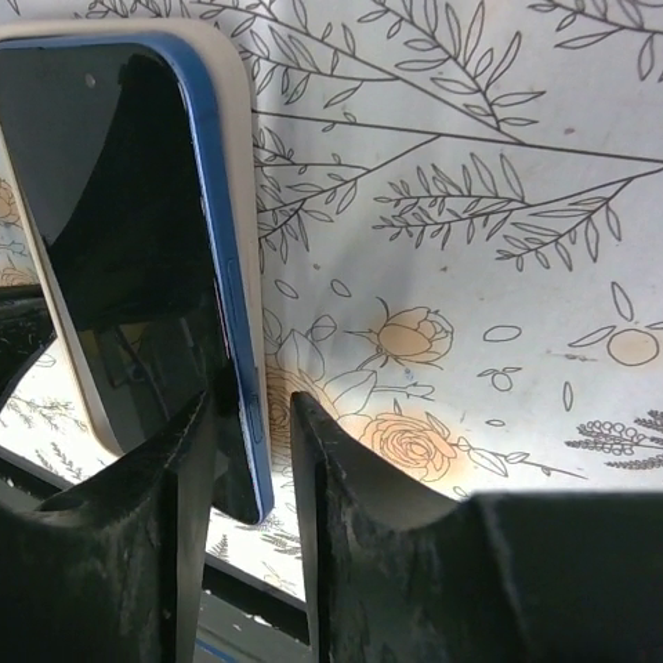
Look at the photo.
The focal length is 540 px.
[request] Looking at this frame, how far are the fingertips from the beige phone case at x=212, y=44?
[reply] Something like 9 cm.
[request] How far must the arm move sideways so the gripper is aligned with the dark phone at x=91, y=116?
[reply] 3 cm left to line up with the dark phone at x=91, y=116.
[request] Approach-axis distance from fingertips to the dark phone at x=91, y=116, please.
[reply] Something like 3 cm.
